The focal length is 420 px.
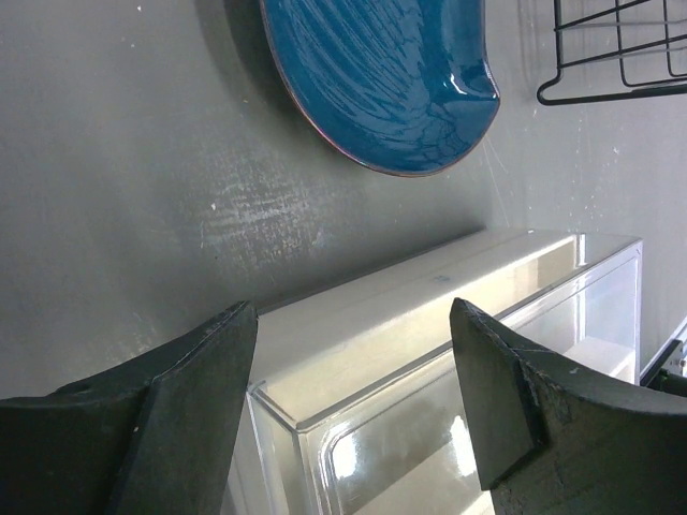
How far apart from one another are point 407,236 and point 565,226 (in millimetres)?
207

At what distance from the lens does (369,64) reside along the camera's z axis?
0.735 ft

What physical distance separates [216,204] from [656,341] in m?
0.66

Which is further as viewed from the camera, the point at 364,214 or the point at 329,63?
the point at 364,214

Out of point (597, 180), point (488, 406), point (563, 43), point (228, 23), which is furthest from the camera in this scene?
point (597, 180)

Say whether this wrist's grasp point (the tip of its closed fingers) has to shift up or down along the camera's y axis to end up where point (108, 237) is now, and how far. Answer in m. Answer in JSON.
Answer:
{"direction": "up", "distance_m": 0.027}

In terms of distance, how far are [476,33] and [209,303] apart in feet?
0.70

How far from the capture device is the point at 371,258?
10.01 inches

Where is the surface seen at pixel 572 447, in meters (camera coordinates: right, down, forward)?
(0.036, 0.030, 0.066)

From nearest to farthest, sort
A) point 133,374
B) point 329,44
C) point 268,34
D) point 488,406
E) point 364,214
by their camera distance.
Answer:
point 133,374
point 488,406
point 268,34
point 329,44
point 364,214

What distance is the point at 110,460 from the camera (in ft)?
0.20

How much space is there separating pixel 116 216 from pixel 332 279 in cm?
11.3

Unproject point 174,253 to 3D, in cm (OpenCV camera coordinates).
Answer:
(-7.7, -0.2, 18.5)

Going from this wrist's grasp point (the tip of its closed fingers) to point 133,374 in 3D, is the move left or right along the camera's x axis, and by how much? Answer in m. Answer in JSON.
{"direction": "left", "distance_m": 0.044}

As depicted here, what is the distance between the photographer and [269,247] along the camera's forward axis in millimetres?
213

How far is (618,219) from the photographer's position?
0.46 meters

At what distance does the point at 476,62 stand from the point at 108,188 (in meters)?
0.21

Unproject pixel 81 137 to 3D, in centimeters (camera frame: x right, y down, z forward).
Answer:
(-10.3, -4.6, 15.9)

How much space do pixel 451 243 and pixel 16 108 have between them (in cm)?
24.1

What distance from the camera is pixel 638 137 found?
0.47m

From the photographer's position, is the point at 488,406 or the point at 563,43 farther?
the point at 563,43

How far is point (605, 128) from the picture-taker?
1.375 ft

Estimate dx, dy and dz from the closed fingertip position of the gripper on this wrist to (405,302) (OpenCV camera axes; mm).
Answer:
(27, 3, 62)

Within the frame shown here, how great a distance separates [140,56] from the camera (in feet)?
0.55

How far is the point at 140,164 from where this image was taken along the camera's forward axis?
17.3cm

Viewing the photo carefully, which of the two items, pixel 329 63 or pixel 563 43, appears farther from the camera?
pixel 563 43

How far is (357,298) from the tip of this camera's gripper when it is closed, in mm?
70
